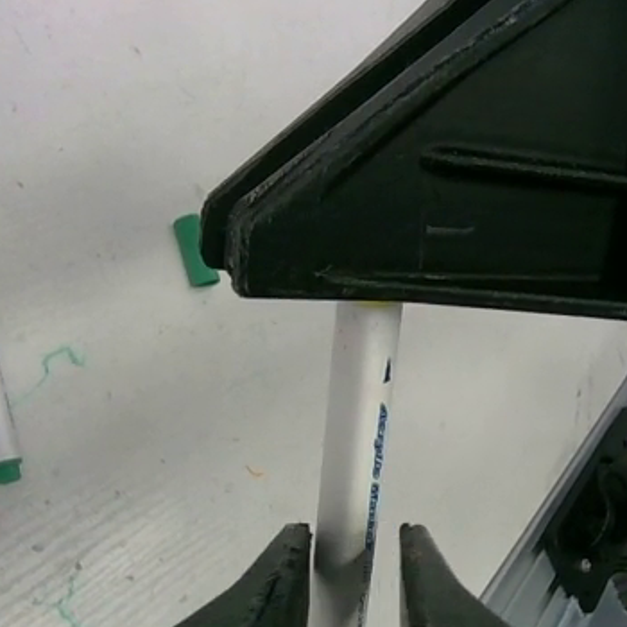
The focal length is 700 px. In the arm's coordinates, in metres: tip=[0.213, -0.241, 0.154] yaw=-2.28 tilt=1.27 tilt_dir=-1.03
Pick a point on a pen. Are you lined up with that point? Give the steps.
Pen: at (366, 335)
Where the gripper would land if lowered straight down: (76, 567)
Error right in the image ~ -0.022 m (measured in the arm's xy plane; from this camera angle, the point appears right of the landing spot)
Error up in the image ~ 0.030 m
Image right, in the arm's axes = (cos(yaw), sin(yaw)) = (cos(-2.28), sin(-2.28)) = (-0.651, -0.759)
Image up, in the arm's axes = (-sin(yaw), cos(yaw)) = (0.759, -0.651)
Move = error right * image right + error up * image up = -0.022 * (-0.651, -0.759) + 0.030 * (0.759, -0.651) = (0.037, -0.003) m
Target = tip + move = (0.213, -0.241) + (0.037, -0.003) = (0.250, -0.244) m
Distance to move = sqrt(0.037**2 + (-0.003)**2) = 0.037 m
Lined up (within 0.02 m)? 0.037 >= 0.02, so no
